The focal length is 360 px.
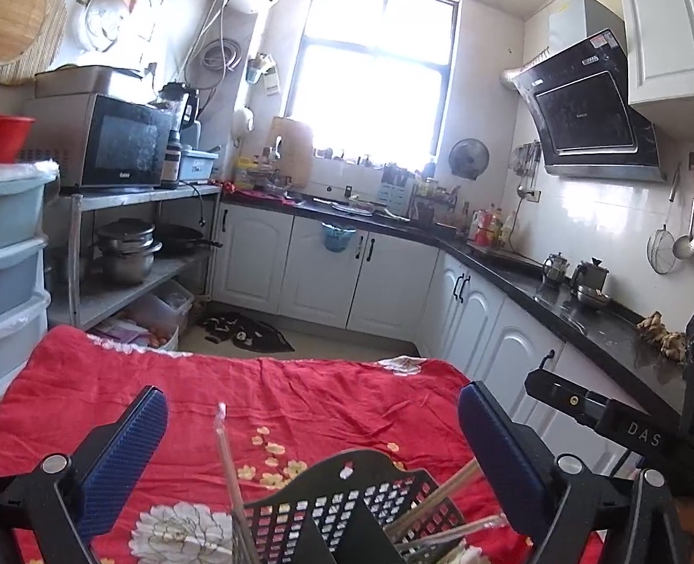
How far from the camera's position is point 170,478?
311 millimetres

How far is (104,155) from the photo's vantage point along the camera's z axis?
0.764 metres

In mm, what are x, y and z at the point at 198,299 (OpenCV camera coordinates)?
(-754, 84, 1707)

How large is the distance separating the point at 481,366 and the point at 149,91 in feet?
6.161

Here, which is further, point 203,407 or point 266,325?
point 266,325

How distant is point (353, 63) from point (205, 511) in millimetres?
2723

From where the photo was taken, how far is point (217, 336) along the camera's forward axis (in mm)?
1796

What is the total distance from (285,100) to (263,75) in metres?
0.243

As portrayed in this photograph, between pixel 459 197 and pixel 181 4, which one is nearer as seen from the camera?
pixel 181 4

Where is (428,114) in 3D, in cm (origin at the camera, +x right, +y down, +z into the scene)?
(62.2, -122.3, 237.6)

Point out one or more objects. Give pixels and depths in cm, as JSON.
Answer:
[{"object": "range hood", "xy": [586, 105], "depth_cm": 115.9}, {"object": "caddy", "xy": [349, 527], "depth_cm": 25.6}, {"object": "microwave", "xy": [101, 140], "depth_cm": 73.1}]

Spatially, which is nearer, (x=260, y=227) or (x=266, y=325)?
(x=260, y=227)

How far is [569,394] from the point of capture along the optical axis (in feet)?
0.576

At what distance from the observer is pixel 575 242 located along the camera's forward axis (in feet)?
4.993

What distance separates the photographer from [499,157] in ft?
7.643

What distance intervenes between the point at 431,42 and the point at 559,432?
8.827 feet

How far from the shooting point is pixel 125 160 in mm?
864

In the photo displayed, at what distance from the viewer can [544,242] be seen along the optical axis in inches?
71.25
